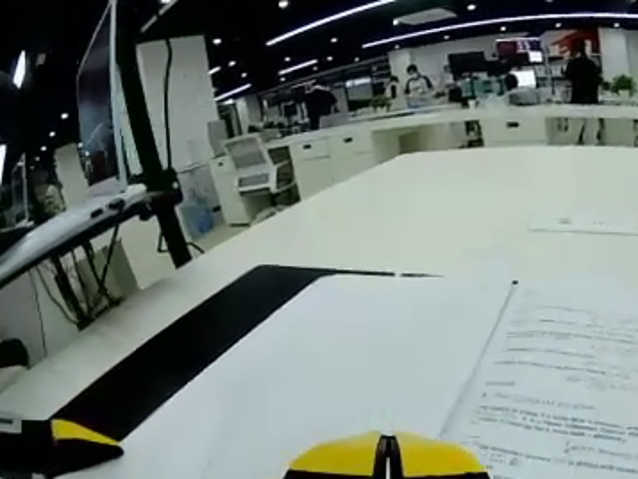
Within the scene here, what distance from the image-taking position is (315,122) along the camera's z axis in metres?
4.78

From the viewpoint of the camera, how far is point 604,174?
49.1 cm

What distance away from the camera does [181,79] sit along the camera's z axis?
431.6 cm

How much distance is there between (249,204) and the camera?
3.45 metres

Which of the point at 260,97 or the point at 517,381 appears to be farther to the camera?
the point at 260,97

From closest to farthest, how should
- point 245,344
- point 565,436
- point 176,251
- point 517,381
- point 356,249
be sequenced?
point 565,436 → point 517,381 → point 245,344 → point 356,249 → point 176,251

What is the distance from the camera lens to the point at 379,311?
0.27 meters

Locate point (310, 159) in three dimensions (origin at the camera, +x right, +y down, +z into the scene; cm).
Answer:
(-7.7, -60.7, 284.4)

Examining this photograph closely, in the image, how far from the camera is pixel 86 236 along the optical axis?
391mm

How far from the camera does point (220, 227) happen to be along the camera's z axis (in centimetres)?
376.6

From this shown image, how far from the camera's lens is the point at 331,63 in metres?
5.70

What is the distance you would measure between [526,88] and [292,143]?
270.9cm

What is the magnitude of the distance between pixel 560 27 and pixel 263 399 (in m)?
7.27

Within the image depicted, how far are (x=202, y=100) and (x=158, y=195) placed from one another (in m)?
4.68

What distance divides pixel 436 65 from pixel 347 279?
6250 millimetres

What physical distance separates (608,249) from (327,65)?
20.213ft

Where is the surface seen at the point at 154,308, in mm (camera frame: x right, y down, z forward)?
(-196, 76, 410)

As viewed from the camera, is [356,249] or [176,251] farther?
[176,251]

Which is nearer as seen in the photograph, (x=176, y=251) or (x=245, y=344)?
(x=245, y=344)

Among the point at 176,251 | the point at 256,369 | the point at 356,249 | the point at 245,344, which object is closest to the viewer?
the point at 256,369

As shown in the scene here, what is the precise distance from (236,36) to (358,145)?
4.04 m

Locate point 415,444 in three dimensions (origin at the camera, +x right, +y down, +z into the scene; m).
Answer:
(0.025, 0.056, 0.090)

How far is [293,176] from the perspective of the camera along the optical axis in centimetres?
325.5
